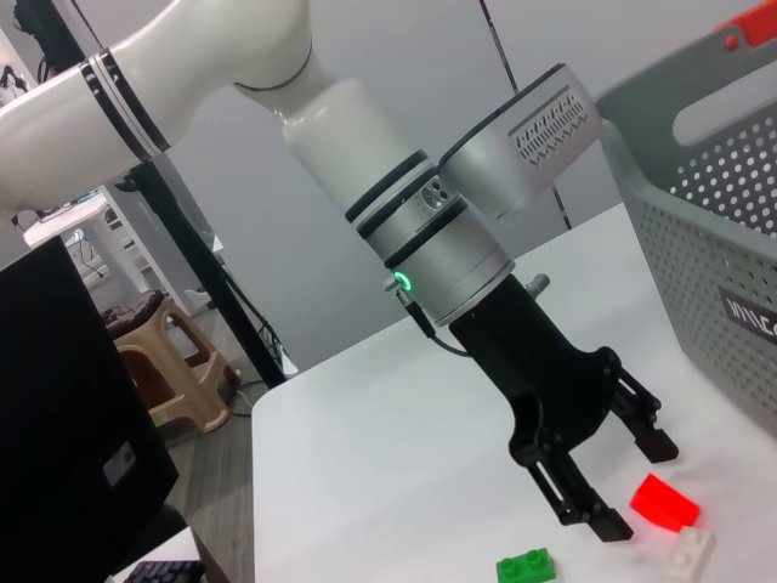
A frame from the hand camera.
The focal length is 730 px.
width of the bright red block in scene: 1 inch
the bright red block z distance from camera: 16 inches
